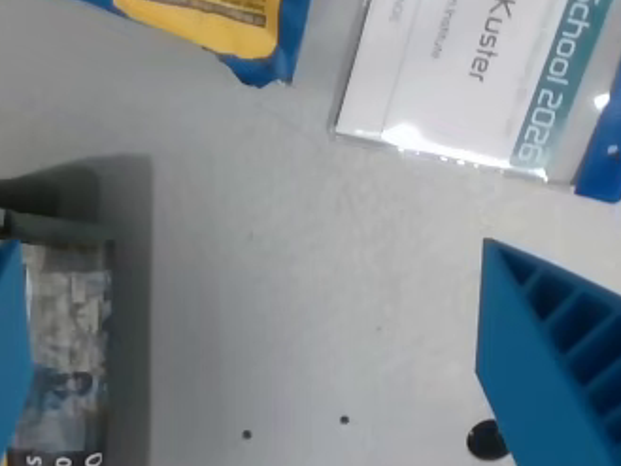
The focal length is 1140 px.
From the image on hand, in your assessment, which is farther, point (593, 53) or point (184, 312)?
point (184, 312)

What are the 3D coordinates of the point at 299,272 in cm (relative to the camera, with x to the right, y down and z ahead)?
(-0.4, 1.4, 39.1)

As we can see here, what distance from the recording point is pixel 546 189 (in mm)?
383

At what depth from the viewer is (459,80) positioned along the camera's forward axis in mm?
366

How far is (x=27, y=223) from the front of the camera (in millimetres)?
360

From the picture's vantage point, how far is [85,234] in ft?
1.174

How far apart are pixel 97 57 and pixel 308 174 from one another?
3.07 inches

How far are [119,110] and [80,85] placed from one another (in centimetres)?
1.5

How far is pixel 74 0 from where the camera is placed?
1.147 feet

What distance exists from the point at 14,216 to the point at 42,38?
57 mm

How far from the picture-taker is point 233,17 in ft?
1.062

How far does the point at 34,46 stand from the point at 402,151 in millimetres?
122

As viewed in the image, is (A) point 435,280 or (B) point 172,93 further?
(A) point 435,280

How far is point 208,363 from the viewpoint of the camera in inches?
15.90

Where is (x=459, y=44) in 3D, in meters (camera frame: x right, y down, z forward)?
(0.046, -0.059, 0.361)

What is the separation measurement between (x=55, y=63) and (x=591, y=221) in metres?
0.184

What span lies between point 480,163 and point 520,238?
0.104 ft

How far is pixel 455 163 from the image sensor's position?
1.239 ft

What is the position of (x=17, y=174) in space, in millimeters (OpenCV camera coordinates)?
(-96, -19, 372)

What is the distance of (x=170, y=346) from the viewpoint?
400 mm
